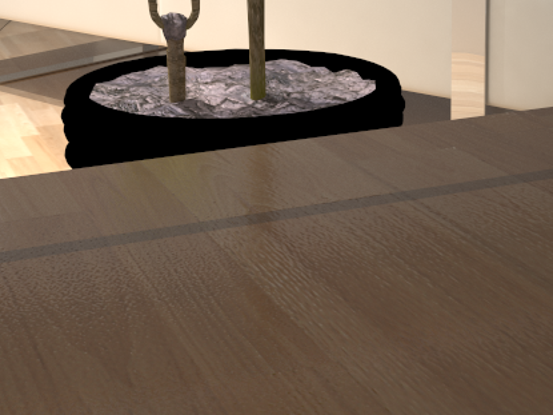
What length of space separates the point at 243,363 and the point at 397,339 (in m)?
0.05

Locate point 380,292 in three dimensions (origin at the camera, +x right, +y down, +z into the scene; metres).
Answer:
(0.04, 0.03, 0.44)

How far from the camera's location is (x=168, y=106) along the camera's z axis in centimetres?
122

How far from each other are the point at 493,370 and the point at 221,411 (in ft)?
0.29

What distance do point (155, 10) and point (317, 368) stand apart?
885 mm

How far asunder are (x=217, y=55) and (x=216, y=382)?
1088mm

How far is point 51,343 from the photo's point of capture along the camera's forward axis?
16.1 inches

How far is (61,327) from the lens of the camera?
16.5 inches

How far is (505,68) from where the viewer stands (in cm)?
173

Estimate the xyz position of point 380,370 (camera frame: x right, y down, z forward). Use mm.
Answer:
(33, 51, 386)

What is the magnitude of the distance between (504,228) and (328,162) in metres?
0.12

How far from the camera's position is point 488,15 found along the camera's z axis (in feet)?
5.65

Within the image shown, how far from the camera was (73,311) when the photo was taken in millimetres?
433

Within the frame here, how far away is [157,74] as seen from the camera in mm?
1381

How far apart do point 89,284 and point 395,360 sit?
0.13 meters

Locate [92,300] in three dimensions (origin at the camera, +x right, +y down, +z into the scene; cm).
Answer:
(-7, 3, 44)

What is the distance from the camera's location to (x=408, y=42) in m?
1.84

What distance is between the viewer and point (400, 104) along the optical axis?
1.25 m
